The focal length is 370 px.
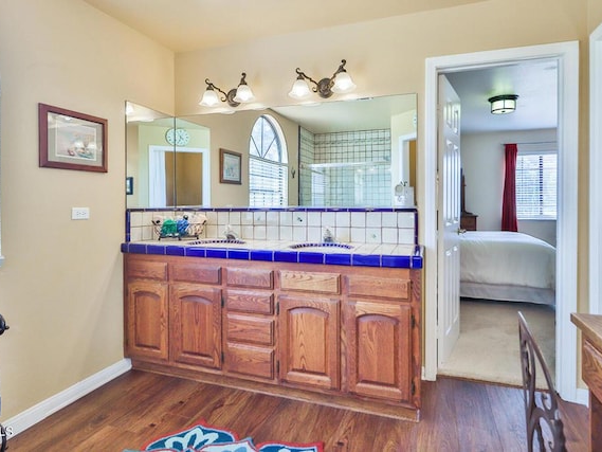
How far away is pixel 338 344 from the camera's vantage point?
6.78 feet

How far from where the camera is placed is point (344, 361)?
2063 millimetres

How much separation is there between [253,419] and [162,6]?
8.23ft

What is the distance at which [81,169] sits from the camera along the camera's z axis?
2.30 m

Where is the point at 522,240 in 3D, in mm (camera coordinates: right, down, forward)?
(2509, 168, 4194)

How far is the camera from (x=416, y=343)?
76.4 inches

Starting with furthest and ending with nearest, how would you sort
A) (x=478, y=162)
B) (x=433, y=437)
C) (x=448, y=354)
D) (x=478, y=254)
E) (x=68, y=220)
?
(x=478, y=162) → (x=478, y=254) → (x=448, y=354) → (x=68, y=220) → (x=433, y=437)

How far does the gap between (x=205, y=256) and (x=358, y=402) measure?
1250 mm

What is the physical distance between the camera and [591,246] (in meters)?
2.05

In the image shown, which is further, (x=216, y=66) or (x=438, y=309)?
(x=216, y=66)

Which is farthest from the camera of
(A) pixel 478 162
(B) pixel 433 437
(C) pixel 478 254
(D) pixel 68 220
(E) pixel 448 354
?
(A) pixel 478 162

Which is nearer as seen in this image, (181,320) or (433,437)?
(433,437)

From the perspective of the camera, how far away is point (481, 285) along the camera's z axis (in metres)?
4.18

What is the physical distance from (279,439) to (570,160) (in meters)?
2.21

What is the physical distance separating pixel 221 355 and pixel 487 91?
3878 mm

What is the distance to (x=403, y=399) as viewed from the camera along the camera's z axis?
1962 millimetres

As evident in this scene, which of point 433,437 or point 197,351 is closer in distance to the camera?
point 433,437

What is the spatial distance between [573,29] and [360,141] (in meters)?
1.36

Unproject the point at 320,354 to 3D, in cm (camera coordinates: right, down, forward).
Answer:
(11, 73, 211)

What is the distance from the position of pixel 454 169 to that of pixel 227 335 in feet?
6.72

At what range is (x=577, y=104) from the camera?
6.88 feet

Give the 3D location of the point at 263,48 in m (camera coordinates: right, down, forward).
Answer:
(-0.28, -1.33, 2.78)

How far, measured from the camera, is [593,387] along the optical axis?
1.00 m
